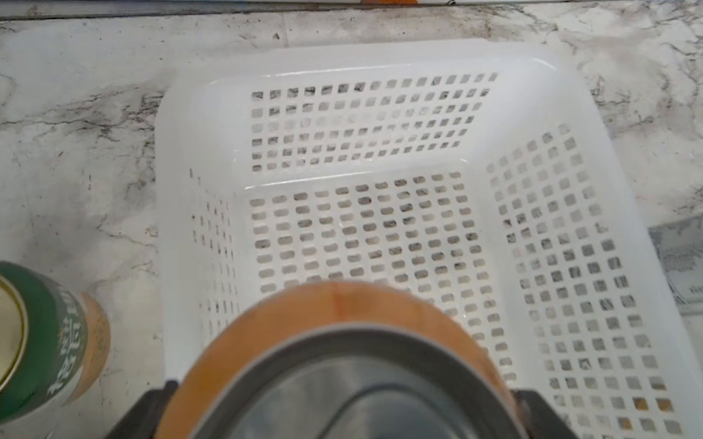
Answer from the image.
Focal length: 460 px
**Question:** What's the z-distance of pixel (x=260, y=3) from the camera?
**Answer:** It's roughly 38.1 centimetres from the lens.

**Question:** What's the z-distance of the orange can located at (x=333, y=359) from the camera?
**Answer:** It's roughly 7.0 centimetres from the lens.

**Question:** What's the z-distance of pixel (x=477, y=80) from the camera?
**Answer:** It's roughly 29.3 centimetres from the lens.

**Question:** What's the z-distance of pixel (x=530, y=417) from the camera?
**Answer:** It's roughly 7.6 centimetres from the lens.

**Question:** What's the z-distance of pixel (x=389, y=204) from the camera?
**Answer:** It's roughly 35.1 centimetres from the lens.

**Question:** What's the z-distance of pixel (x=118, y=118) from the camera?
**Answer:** It's roughly 32.1 centimetres from the lens.

